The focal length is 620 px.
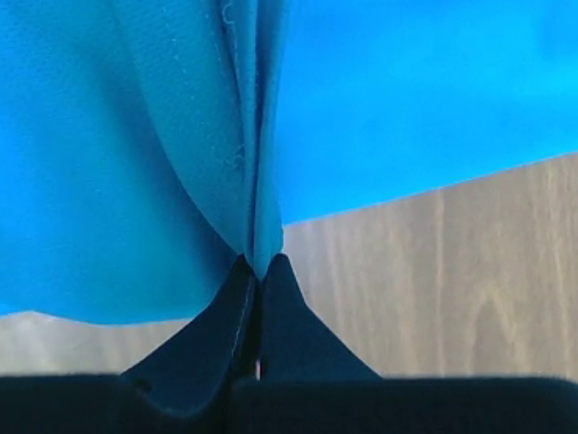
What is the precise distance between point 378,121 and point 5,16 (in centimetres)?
10.8

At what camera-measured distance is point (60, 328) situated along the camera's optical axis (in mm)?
202

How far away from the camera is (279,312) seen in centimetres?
10.6

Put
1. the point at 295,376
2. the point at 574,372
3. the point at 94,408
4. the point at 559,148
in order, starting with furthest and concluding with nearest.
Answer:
1. the point at 574,372
2. the point at 559,148
3. the point at 295,376
4. the point at 94,408

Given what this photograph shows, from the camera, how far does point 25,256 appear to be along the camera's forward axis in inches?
7.15

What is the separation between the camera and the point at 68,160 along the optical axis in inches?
6.78

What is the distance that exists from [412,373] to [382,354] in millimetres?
18

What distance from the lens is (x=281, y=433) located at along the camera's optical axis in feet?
0.107

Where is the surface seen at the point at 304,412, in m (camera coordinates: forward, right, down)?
(0.033, 0.001, 0.010)

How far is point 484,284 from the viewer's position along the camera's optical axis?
231 millimetres

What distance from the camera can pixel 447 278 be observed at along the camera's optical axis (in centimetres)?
22.6

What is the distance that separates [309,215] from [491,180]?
2.59 inches

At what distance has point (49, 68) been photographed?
0.162 m

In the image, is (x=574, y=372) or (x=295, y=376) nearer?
(x=295, y=376)

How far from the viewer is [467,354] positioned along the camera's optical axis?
24.3 centimetres

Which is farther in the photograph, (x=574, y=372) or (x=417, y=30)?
(x=574, y=372)

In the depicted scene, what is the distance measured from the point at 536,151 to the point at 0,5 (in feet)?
0.552

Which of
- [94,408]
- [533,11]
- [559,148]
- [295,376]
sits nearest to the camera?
[94,408]

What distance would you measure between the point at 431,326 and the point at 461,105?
8.6 centimetres

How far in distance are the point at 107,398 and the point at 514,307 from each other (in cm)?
22.5

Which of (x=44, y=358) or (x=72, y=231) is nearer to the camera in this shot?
(x=72, y=231)

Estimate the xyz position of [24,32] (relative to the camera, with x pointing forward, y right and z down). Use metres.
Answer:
(0.158, -0.069, -0.048)

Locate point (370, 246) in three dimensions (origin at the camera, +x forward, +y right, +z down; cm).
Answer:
(21.4, 2.8, 1.0)
